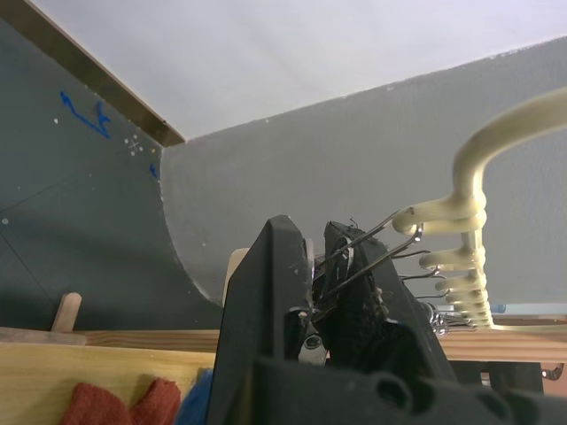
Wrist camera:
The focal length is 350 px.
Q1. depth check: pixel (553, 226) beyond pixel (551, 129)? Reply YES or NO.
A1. YES

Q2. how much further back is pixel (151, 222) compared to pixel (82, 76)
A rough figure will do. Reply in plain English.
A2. Seen from the camera, pixel (151, 222) lies further off than pixel (82, 76) by about 152 mm.

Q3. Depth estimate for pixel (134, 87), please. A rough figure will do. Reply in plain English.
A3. The camera sees pixel (134, 87) at a depth of 855 mm.

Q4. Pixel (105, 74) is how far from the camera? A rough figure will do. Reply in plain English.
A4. The range from the camera to pixel (105, 74) is 825 mm.

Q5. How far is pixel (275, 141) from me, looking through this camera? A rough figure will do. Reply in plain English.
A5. The camera sees pixel (275, 141) at a depth of 865 mm.

